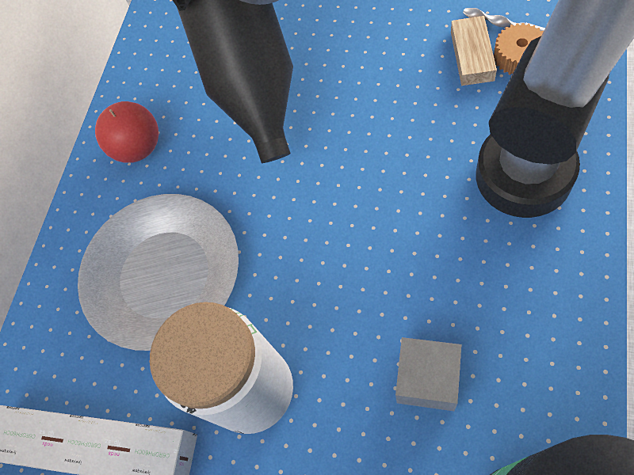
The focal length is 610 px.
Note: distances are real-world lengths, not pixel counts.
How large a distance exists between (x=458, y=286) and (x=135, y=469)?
0.317 metres

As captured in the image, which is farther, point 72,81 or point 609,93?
point 72,81

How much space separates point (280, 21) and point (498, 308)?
0.414 metres

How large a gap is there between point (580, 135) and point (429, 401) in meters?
0.235

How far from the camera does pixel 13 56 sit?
31.97 inches

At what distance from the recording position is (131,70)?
2.354 feet

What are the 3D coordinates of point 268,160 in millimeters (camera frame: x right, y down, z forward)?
(-47, -74, 585)

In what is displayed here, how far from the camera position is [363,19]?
27.44 inches

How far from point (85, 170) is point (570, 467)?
1.880 feet

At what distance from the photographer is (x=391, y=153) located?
62.1 cm

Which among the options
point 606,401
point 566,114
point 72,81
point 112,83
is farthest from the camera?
point 72,81

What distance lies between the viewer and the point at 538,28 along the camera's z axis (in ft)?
2.070

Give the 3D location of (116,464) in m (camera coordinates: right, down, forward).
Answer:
(-0.164, 0.186, 0.498)

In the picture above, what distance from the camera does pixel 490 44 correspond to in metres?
0.635

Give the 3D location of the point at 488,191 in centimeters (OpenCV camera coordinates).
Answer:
(15.9, -4.2, 56.4)

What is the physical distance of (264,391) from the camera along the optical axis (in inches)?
17.57

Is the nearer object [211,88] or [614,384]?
[614,384]

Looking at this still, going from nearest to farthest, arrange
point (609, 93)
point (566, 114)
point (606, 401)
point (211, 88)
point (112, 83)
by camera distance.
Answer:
point (566, 114) < point (606, 401) < point (211, 88) < point (609, 93) < point (112, 83)

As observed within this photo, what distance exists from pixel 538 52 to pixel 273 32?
0.245 metres

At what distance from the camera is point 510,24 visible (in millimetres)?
638

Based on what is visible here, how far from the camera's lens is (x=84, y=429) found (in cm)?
51.3

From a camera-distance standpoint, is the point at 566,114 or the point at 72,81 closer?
the point at 566,114

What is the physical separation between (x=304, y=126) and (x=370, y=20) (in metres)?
0.156
